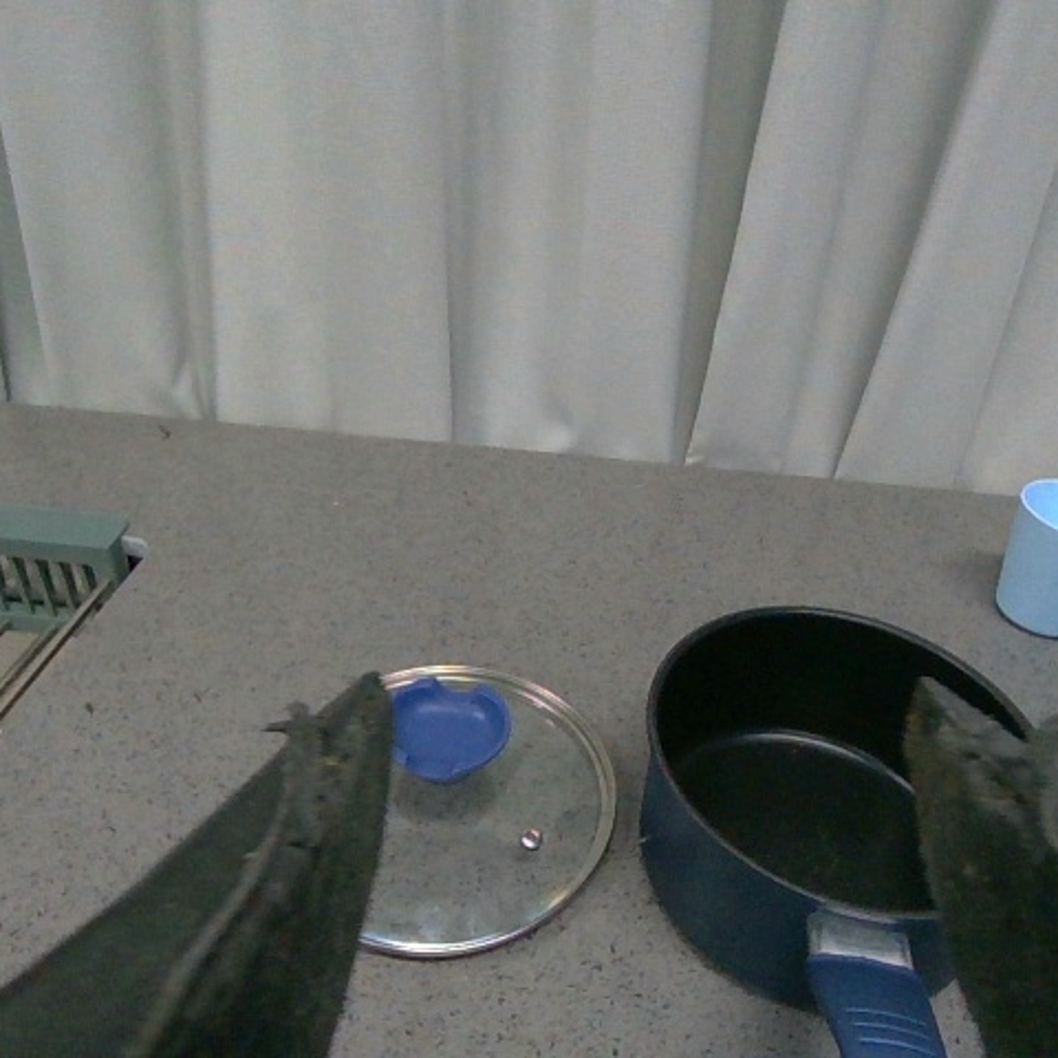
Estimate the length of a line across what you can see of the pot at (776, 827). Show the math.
Physical size: about 17.3 cm
Edge pixels: (764, 993), (863, 618)
Size in the image = sqrt((863 - 764)^2 + (993 - 618)^2) = 388 px
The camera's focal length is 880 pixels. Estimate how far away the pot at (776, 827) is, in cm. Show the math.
Distance = focal length * physical size / size in the image = 880 * 17.3 / 388 = 39.2 cm
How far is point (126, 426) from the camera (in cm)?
74.0
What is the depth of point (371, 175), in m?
0.63
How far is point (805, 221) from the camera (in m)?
0.62
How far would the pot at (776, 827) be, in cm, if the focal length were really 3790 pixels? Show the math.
Distance = focal length * physical size / size in the image = 3790 * 17.3 / 388 = 169.0 cm
